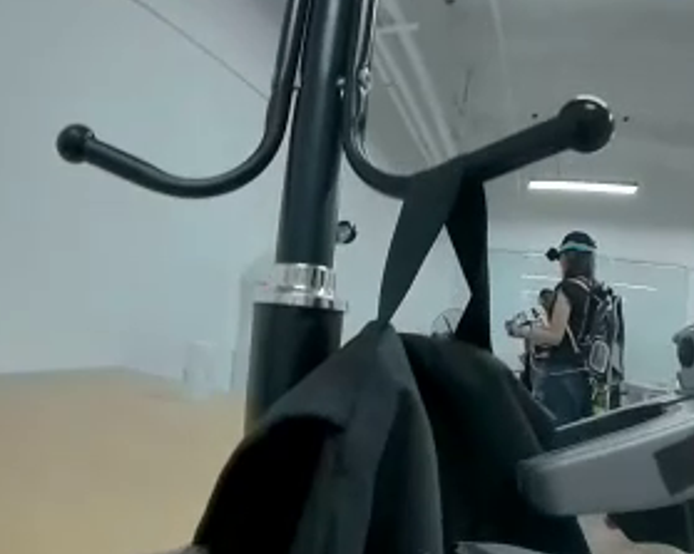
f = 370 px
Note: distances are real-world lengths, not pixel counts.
[INFO] the point at <237, 381> to the point at <13, 522> dist: 150.9 centimetres
[INFO] the point at <210, 209> vs the point at <135, 90> depth delta: 34.1 centimetres
[INFO] depth reading for the point at <70, 316>: 102.5 centimetres
[INFO] depth order the point at <237, 381> vs the point at <26, 294> - farther: the point at <237, 381>
[INFO] the point at <6, 344> z distance from camera: 83.2 centimetres
[INFO] the point at <13, 522> z distance from camera: 22.8 centimetres
[INFO] the point at <135, 90> → the point at <210, 209> length: 55.6 centimetres
